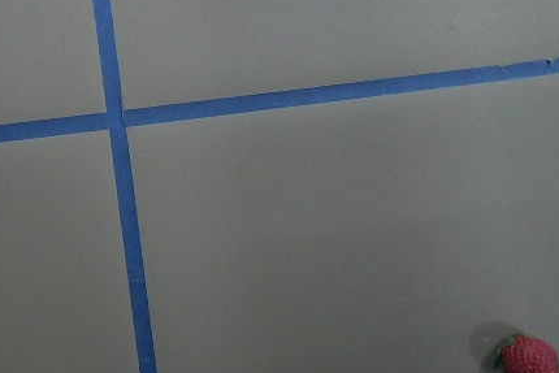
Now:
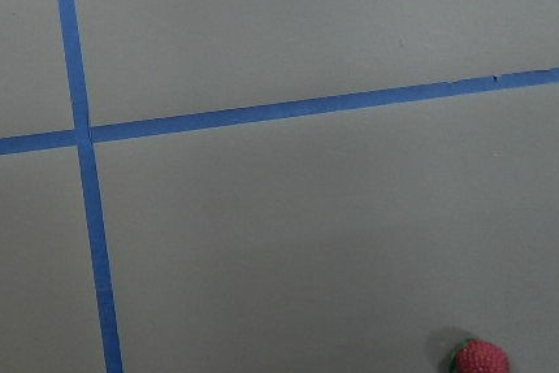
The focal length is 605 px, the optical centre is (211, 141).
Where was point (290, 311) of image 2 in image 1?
[330, 304]
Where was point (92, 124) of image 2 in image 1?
[125, 107]
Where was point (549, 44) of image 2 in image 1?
out of view
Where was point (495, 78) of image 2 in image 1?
[549, 62]
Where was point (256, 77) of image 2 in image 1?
[298, 58]
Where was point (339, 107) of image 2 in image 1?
[385, 91]
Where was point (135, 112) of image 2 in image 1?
[170, 94]
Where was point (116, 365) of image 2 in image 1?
[149, 359]
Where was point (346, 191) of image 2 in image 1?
[390, 180]
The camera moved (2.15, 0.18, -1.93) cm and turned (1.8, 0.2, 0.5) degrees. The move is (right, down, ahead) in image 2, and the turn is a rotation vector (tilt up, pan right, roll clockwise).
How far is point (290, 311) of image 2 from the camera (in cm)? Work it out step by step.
Match in image 1: (330, 304)
Lens distortion: small
Corrected for the turn = (330, 304) rotated by (-1.8, -0.2, -0.5) degrees = (330, 323)
Disparity in x = 330 - 290 = 40 px
Pixels from centre = 330 - 211 = 119 px
Depth = (focal length × move right - pixels from centre × move ahead) / disparity = (605 × 2.15 - 119 × (-1.93)) / 40 = (1300.75 - (-229.67)) / 40 = 1530.42 / 40 = 38.3 cm
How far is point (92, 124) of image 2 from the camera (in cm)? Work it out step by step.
Match in image 1: (125, 107)
Lens distortion: small
Corrected for the turn = (125, 107) rotated by (-1.8, -0.2, -0.5) degrees = (123, 127)
Disparity in x = 123 - 92 = 31 px
Pixels from centre = 123 - 211 = -88 px
Depth = (focal length × move right - pixels from centre × move ahead) / disparity = (605 × 2.15 - (-88) × (-1.93)) / 31 = (1300.75 - 169.84) / 31 = 1130.91 / 31 = 36.5 cm
